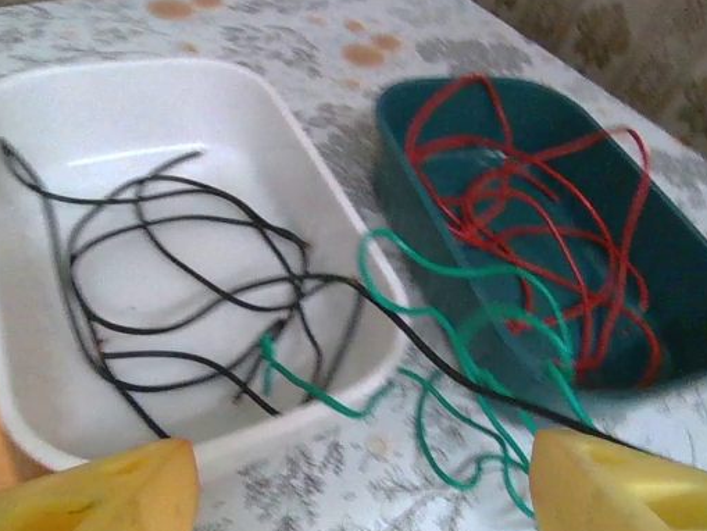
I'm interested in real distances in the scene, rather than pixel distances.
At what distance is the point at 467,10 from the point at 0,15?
1.511ft

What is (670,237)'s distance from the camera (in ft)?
1.088

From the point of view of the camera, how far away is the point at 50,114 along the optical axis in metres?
0.309

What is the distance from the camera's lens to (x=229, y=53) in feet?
1.514

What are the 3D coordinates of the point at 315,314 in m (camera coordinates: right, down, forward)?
(-0.021, 0.028, 0.303)

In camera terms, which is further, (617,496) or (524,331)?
(524,331)

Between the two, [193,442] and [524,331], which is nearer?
[193,442]

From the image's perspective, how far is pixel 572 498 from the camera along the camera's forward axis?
0.077 meters

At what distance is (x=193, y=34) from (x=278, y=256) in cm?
26.3

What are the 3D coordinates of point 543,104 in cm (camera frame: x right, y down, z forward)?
(13.8, -11.7, 39.2)

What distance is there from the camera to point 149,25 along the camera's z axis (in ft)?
1.523

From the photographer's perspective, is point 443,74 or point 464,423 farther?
point 443,74

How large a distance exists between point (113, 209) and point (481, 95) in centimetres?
26.0

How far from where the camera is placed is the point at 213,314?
29.1cm

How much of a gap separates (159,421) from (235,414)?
0.114ft

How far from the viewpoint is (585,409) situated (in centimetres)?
24.3

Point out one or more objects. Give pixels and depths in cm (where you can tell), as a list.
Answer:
- green cable (467, 366)
- black cable (192, 274)
- red cable (549, 220)
- white tray (2, 332): 19.8 cm

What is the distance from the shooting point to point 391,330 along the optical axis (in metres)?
0.234
